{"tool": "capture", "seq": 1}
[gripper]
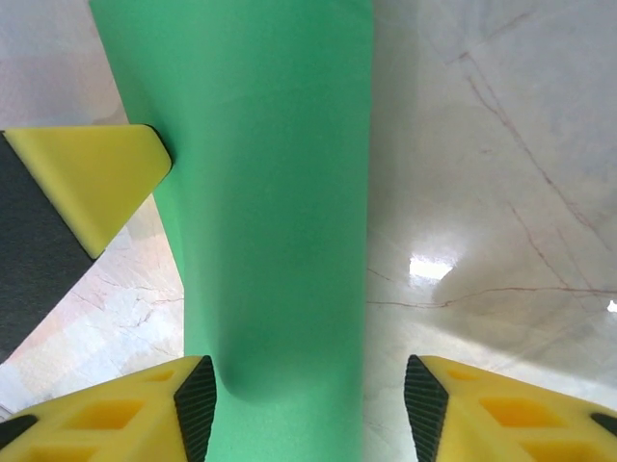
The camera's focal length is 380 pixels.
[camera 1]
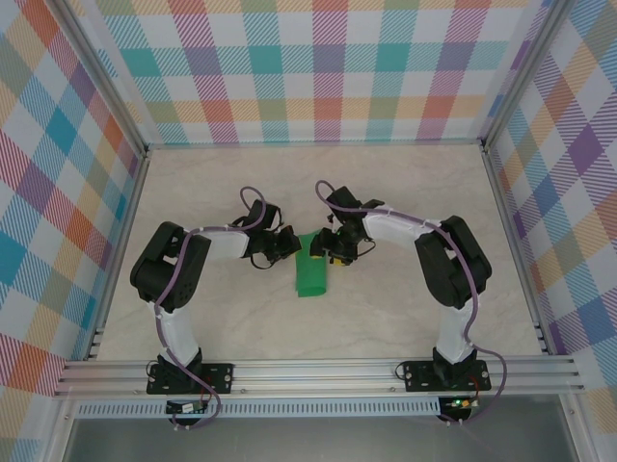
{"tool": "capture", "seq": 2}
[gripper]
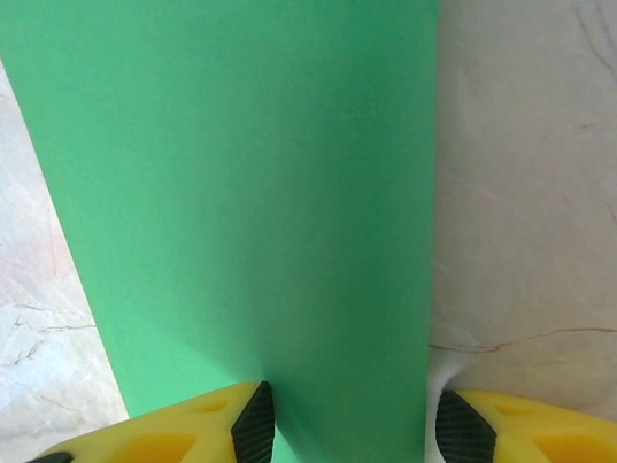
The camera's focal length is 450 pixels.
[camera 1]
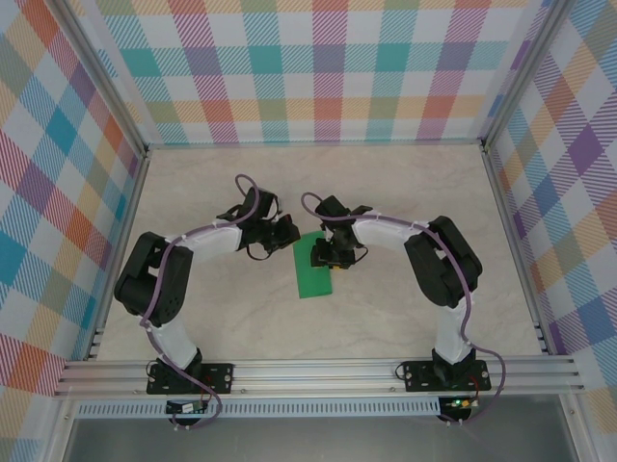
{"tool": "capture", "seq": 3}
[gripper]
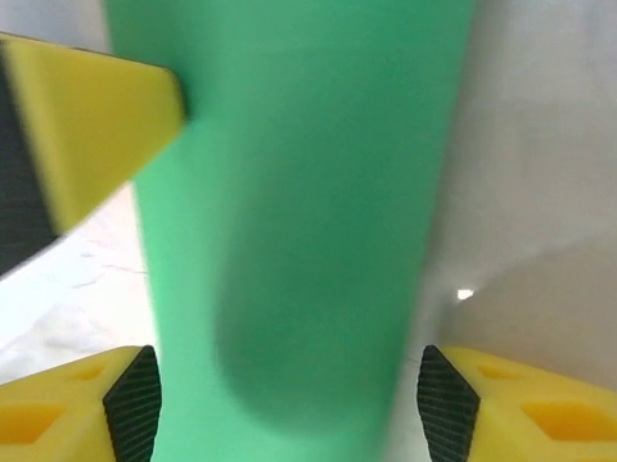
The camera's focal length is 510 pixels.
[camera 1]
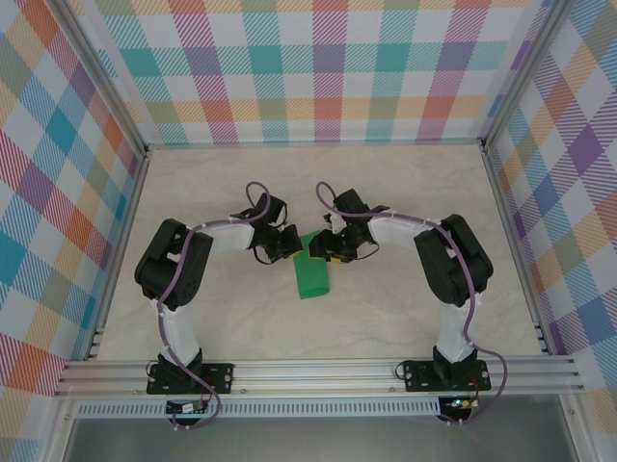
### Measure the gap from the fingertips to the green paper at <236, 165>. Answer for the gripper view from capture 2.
roughly 2.1 in

